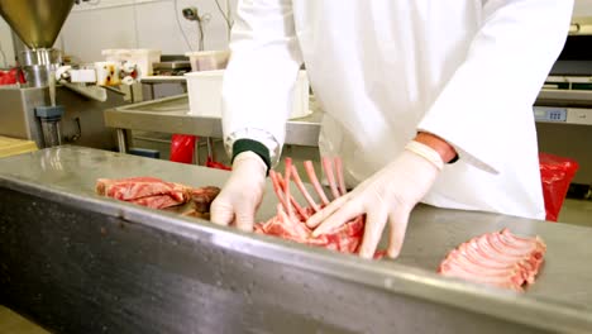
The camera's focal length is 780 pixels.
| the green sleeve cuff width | 0.08 meters |
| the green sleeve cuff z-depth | 1.52 meters |
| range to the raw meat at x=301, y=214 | 1.40 meters |
